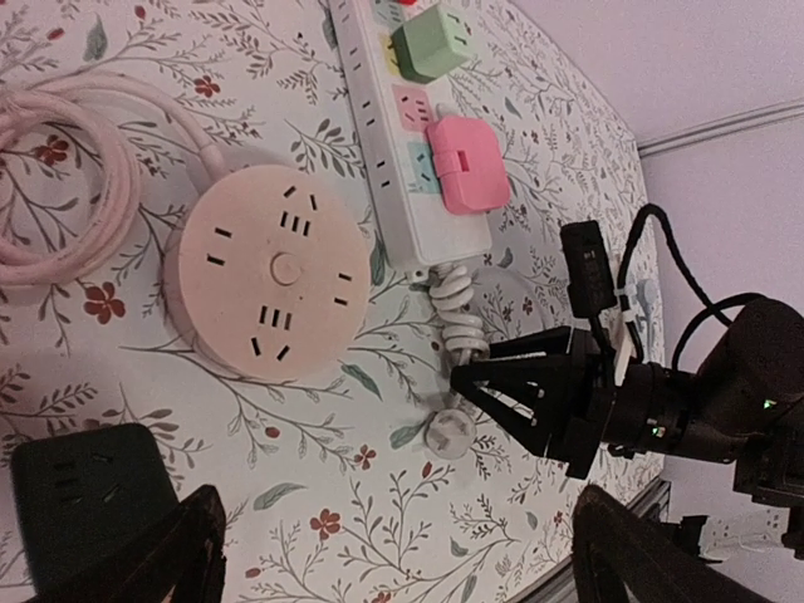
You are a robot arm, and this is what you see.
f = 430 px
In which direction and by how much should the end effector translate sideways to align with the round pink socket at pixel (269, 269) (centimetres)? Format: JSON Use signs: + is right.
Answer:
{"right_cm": -5.8}
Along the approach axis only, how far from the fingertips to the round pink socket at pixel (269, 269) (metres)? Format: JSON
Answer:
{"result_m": 0.110}
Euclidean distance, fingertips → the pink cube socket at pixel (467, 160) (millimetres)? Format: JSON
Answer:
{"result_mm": 226}
